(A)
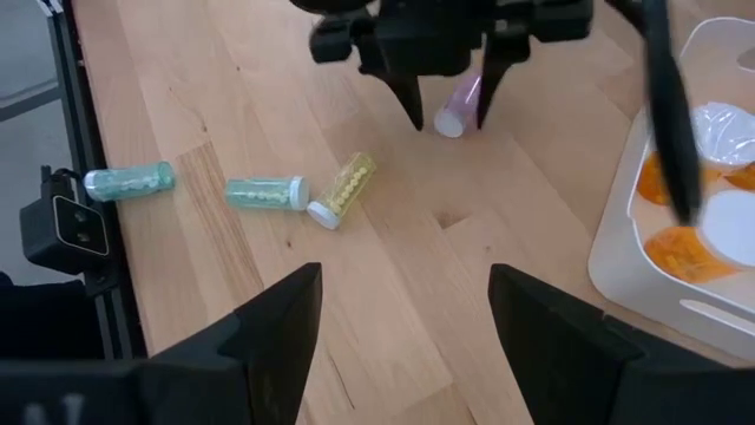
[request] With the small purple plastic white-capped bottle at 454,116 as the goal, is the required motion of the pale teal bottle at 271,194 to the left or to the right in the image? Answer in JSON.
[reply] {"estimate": "right"}
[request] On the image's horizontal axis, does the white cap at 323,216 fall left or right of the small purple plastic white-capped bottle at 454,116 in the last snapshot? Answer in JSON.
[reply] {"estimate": "left"}
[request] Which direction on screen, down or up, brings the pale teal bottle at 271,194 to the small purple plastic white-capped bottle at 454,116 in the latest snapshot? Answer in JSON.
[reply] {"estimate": "up"}
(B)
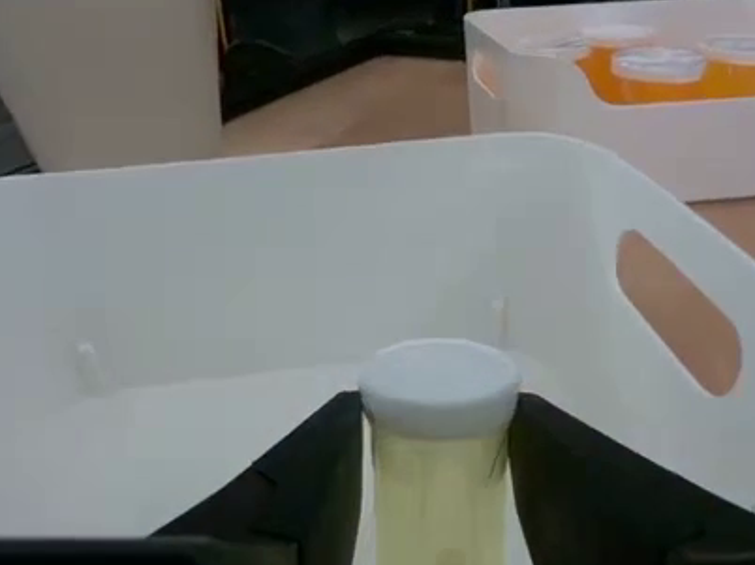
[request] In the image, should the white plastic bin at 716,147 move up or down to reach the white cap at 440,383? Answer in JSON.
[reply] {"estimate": "down"}
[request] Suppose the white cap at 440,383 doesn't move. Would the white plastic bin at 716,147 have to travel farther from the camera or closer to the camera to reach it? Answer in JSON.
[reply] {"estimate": "closer"}
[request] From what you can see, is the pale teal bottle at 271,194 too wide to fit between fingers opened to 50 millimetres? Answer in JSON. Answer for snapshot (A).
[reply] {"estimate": false}
